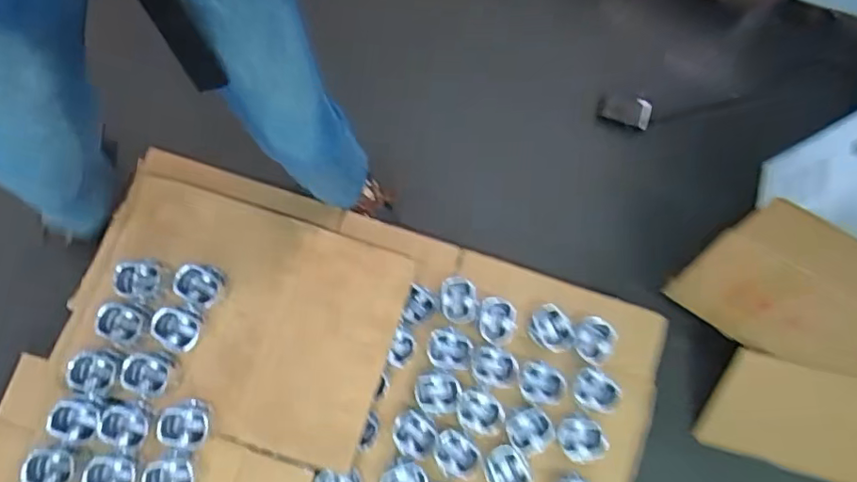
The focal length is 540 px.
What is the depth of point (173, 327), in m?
0.890
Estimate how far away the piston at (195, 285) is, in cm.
92.6
